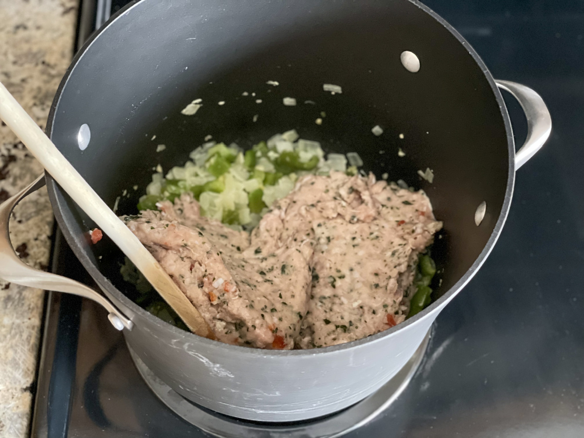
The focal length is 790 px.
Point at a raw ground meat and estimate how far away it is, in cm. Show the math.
Pixel: (298, 260)
Edges: (167, 269), (431, 242)
Size in pixels = √((431 − 167)² + (269 − 242)²) = 265 px
True size ≈ 14.5 cm
Depth = focal length × true size / size in pixels = 790 × 14.5 / 265 = 43.2 cm
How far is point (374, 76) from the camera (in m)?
0.444
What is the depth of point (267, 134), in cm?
49.9
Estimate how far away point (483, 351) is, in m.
0.438
